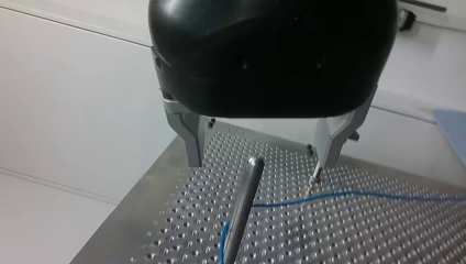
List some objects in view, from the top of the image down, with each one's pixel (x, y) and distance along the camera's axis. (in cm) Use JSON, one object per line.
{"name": "metal rod", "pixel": [254, 169], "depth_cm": 21.3}
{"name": "metal rod", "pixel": [315, 177], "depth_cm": 57.2}

